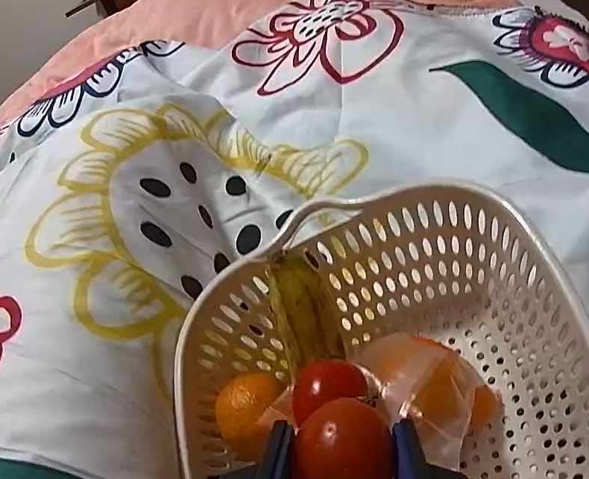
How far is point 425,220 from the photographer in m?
0.204

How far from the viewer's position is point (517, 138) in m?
0.252

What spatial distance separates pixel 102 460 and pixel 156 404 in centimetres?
3.9

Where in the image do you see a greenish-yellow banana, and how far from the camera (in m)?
(302, 310), 0.201 m

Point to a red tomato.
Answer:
(342, 455)

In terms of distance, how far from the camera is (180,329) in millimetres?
214

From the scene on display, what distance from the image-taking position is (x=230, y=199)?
0.314 metres

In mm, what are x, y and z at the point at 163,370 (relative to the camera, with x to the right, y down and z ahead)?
(-59, 56, 194)

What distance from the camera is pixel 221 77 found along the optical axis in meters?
0.412

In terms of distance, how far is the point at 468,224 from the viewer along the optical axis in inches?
7.67

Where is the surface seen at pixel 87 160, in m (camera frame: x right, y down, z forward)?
(-0.130, -0.053, 0.267)

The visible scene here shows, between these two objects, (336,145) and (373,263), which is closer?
(373,263)

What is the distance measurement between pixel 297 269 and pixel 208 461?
93mm

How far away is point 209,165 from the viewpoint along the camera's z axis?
0.323 m

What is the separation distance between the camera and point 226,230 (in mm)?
300

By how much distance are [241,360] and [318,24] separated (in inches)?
13.02

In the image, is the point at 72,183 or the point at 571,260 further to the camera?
the point at 72,183

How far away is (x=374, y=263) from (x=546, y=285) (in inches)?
3.47

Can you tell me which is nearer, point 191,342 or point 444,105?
point 191,342
